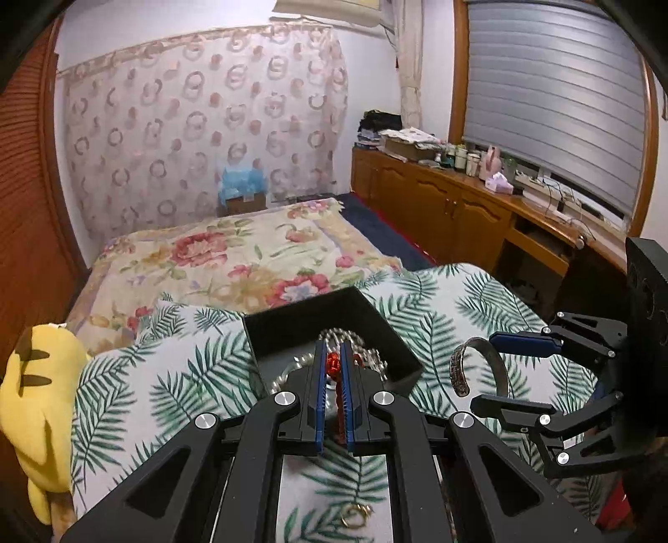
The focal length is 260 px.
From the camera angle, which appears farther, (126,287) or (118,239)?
(118,239)

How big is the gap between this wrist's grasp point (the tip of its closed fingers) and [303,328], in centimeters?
15.3

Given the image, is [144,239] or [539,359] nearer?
[539,359]

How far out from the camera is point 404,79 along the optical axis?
1.557 metres

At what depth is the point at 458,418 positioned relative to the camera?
0.065 metres

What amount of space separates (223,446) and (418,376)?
17.7cm

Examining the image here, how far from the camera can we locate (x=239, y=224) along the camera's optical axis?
1.170m

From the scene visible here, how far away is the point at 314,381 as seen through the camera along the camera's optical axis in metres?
0.090

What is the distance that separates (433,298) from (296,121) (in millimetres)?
1914

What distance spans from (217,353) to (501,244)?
1344 mm

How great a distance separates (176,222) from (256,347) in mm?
1928

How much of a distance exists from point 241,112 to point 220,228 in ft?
3.526

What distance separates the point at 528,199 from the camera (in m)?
1.161

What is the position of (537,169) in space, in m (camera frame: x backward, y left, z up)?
(-1.138, -1.311, 0.739)

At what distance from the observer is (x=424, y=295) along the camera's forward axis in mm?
365

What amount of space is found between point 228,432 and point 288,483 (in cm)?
15.0

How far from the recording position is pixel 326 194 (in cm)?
213.4

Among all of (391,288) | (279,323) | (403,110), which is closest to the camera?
(279,323)

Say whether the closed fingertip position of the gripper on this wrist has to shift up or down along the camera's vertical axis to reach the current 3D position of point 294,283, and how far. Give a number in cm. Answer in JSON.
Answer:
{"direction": "up", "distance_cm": 3.7}

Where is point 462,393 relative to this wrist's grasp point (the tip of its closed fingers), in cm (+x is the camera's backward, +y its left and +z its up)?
(-1.3, -8.5, -3.7)

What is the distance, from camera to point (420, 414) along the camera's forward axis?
7.1 centimetres

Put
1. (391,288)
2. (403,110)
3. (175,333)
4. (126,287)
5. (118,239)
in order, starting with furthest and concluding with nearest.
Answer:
(403,110), (118,239), (126,287), (175,333), (391,288)

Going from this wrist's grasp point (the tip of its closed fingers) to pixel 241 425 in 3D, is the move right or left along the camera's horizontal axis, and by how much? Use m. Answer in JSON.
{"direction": "left", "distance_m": 0.031}

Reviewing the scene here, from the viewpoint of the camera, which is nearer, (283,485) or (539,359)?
(283,485)

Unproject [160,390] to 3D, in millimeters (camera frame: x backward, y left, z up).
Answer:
(-216, 190, -115)

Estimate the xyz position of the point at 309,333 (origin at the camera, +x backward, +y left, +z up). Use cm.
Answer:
(-28.7, 2.8, -5.5)

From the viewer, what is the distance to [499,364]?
162 millimetres
